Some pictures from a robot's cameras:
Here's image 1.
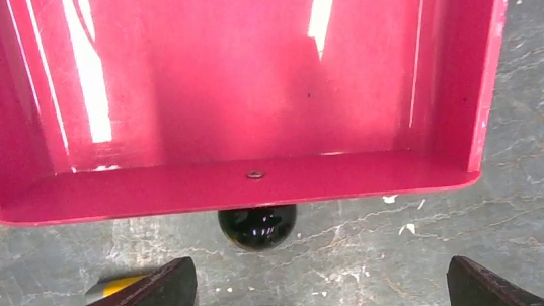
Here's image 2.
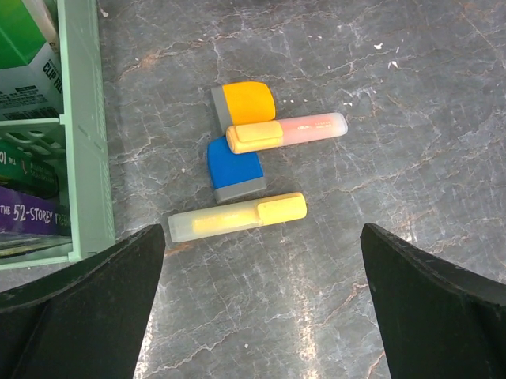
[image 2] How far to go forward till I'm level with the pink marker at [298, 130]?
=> Roughly 148 mm.
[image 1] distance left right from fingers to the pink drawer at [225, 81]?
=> About 36 mm left.
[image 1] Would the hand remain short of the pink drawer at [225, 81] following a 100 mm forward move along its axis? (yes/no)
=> No.
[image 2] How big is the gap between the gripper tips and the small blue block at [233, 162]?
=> The small blue block at [233, 162] is 143 mm away.
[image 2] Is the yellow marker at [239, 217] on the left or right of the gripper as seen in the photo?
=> Left for the yellow marker at [239, 217].
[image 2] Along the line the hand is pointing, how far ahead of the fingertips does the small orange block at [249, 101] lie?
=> About 166 mm.
